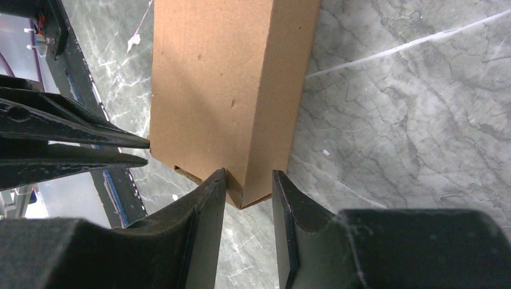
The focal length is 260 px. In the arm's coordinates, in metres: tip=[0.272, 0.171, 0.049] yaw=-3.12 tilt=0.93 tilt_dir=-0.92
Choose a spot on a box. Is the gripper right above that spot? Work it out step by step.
Box: at (231, 52)
Where the gripper would land: (250, 176)
Gap right in the image ≈ -0.003 m
Gap up in the image ≈ 0.067 m
Image right, in the arm's axes = (cos(yaw), sin(yaw)) = (cos(-3.12), sin(-3.12)) = (-1.000, -0.022)
Image up, in the arm's axes = (-sin(yaw), cos(yaw)) = (0.022, -1.000)
Move = gap right * image right + gap up * image up = -0.003 * (-1.000, -0.022) + 0.067 * (0.022, -1.000) = (0.004, -0.067) m
Goal = tip + move = (0.272, 0.171) + (0.004, -0.067) = (0.276, 0.104) m
Length of the move = sqrt(0.004^2 + (-0.067)^2) = 0.067 m
Lined up (within 0.02 m)? 0.067 >= 0.02, so no
